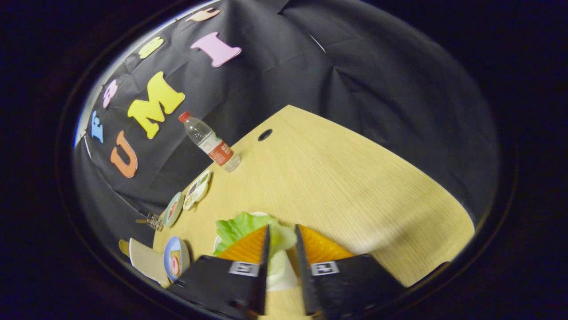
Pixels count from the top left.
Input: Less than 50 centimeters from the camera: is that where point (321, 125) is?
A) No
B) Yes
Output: B
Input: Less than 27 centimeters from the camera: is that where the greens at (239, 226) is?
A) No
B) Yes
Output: B
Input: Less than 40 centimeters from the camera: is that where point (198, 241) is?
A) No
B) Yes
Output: B
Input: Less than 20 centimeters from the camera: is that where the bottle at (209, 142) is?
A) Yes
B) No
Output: B
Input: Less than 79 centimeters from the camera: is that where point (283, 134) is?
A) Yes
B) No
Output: A
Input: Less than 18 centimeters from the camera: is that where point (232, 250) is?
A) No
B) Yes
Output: B
